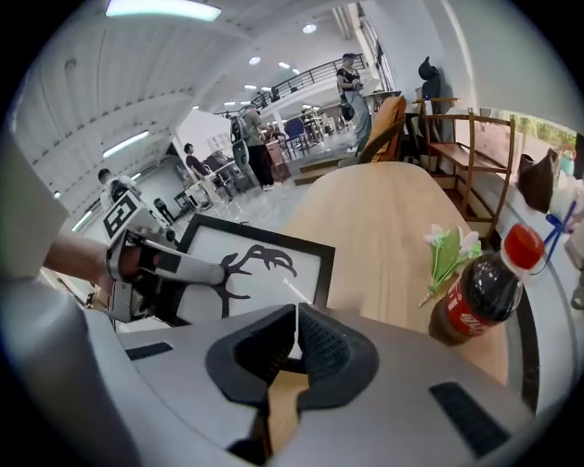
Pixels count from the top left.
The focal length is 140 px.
Operator: What's the 3D distance pixel (362, 282) to pixel (206, 239)? Roughly is fine. Write numbers in words.
Robot: twenty-five centimetres
Operator: need distance pixel (232, 181) to pixel (229, 175)
Roughly is fine. Write numbers in words.
Robot: seventeen centimetres
Operator: Tell me how far into the scene pixel (260, 155) sits, measured from the camera. Roughly is fine. Write numbers in words.
Robot: two hundred twenty-eight centimetres
Operator: Next: depth of pixel (229, 175) minus depth of pixel (206, 239). Roughly is fine. Write numbers in words.
Robot: three hundred thirty-seven centimetres
Operator: Pixel (238, 218) nearer to the lens than pixel (232, 181)? (Y/N)
Robot: Y
Operator: Between pixel (213, 171) and pixel (362, 282), what's closest to the camera?
Robot: pixel (362, 282)
Operator: What's the distance between pixel (260, 155) and pixel (213, 171)? Roughly is fine. Write numbers in words.
Robot: two hundred thirty-two centimetres
